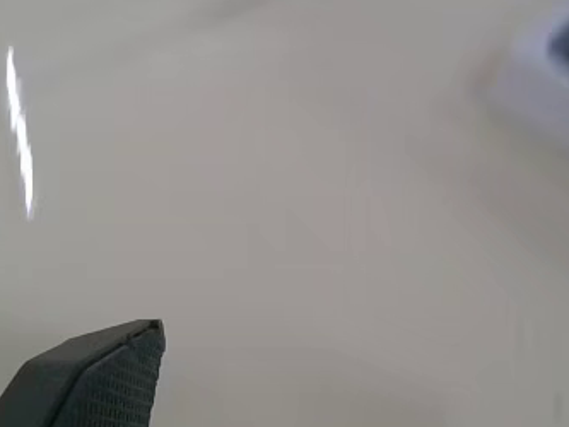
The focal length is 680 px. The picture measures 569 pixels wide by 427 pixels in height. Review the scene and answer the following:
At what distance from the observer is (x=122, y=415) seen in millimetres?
84

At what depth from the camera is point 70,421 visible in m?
0.069

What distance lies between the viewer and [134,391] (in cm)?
8.9

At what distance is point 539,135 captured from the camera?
0.729 ft
